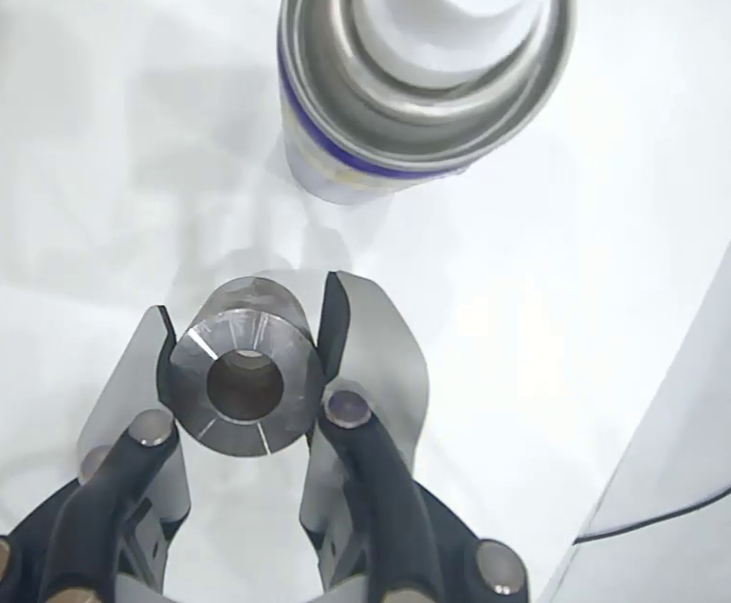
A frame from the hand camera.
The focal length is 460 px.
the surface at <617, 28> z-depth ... 16.5 centimetres
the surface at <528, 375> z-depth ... 18.5 centimetres
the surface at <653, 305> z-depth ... 18.6 centimetres
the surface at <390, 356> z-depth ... 10.3 centimetres
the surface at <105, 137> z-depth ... 14.6 centimetres
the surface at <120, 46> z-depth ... 14.1 centimetres
